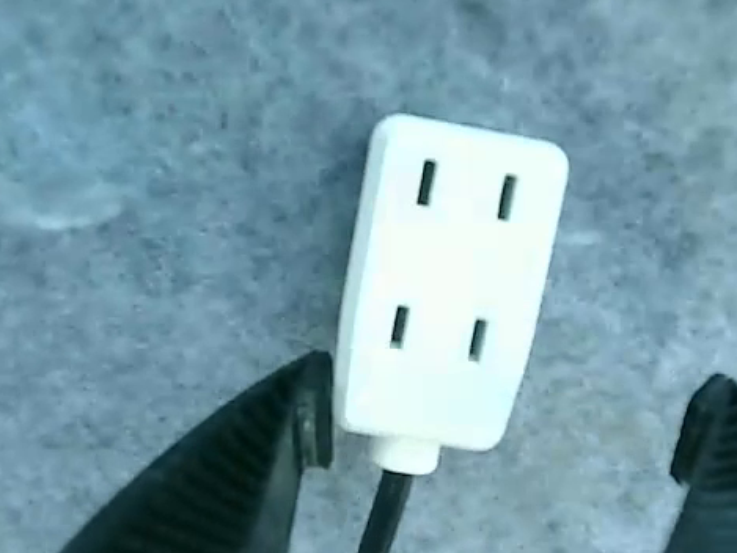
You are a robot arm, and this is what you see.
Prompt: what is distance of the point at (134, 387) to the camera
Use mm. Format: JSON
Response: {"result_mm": 132}

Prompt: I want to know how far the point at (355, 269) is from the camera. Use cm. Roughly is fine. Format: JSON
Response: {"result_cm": 11}

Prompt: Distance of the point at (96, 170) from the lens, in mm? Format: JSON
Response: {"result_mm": 120}

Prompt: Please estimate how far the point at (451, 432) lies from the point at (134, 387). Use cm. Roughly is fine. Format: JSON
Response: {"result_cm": 6}

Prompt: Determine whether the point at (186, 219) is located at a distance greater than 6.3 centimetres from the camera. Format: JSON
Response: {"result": true}

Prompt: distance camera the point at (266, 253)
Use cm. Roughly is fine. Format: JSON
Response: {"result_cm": 12}

